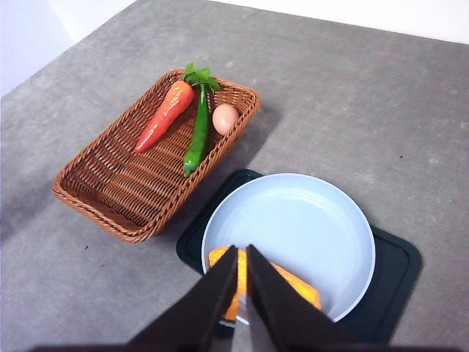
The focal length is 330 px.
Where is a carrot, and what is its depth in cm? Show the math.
Location: (165, 114)
Edge pixels: (146, 150), (188, 83)
Span in pixels = sqrt((188 - 146)^2 + (150 - 83)^2) = 79 px
Physical span: about 12.9 cm
Distance = focal length * physical span / span in pixels = 330 * 12.9 / 79 = 53.9 cm
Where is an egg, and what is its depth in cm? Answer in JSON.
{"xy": [224, 118], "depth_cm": 50.7}
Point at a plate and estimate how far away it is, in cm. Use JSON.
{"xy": [293, 220], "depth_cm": 43.1}
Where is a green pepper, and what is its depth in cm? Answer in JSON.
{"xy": [198, 133], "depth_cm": 51.3}
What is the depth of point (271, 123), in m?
0.555
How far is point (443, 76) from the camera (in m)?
0.551
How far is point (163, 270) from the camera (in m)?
0.427
